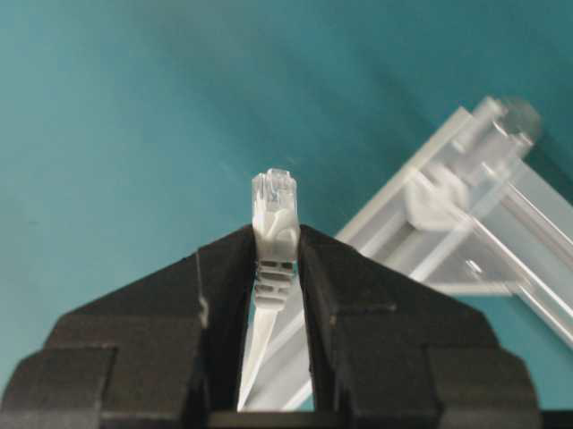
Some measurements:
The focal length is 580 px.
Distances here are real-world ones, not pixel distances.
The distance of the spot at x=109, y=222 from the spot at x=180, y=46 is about 0.079 m.
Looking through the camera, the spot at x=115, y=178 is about 0.238 m away.
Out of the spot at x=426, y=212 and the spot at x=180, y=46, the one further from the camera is the spot at x=180, y=46.
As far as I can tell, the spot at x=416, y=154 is 0.228 m from the camera.
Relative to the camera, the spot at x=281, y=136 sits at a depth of 0.235 m.
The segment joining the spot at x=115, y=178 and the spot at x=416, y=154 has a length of 0.122 m.
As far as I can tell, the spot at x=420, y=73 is 0.236 m from the camera.
